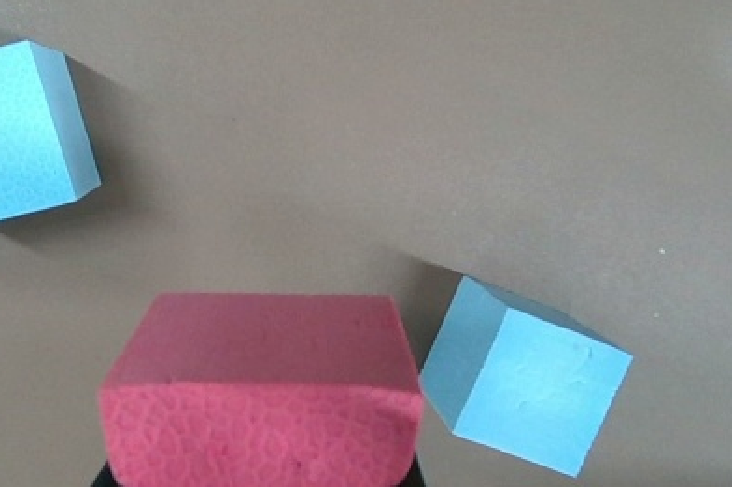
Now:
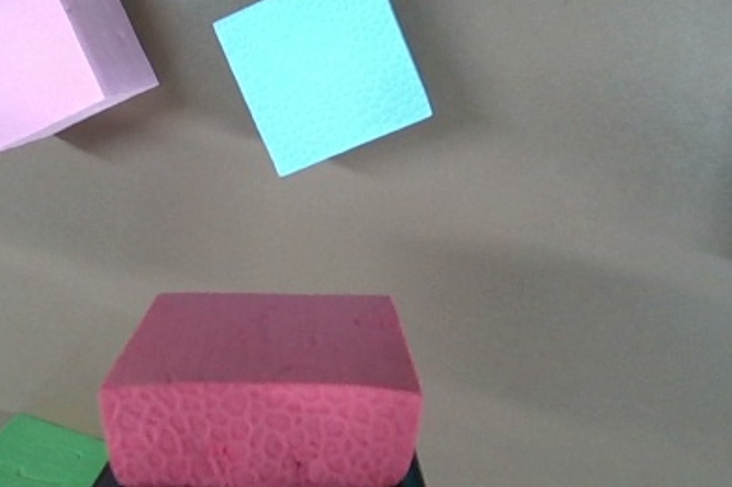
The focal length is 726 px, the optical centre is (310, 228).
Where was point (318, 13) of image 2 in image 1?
out of view
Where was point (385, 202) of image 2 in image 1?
[50, 279]
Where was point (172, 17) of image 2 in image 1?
out of view
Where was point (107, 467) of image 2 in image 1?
on the gripper
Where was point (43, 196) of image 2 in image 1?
out of view
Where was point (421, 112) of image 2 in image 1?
[64, 195]
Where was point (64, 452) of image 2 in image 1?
out of view
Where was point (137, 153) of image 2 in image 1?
out of view
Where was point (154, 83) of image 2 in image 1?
out of view
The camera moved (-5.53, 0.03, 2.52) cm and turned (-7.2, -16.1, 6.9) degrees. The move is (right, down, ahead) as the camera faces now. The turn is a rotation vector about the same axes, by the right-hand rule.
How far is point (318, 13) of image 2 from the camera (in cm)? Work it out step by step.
Same point in image 1: out of view, so can't triangulate
Depth ≈ 24.9 cm
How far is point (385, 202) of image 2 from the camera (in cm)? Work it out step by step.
Same point in image 1: (50, 279)
Lens distortion: small
Corrected for the turn = (50, 279) rotated by (7.2, 16.1, -6.9) degrees = (267, 204)
Parallax in x = 267 − 385 = -118 px
Pixels from centre = 267 − 310 = -43 px
Depth = (focal length × move right − pixels from centre × move ahead) ÷ parallax = (726 × (-5.53) − (-43) × 2.52) ÷ (-118) = (-4014.78 − (-108.36)) ÷ (-118) = -3906.42 ÷ (-118) = 33.1 cm
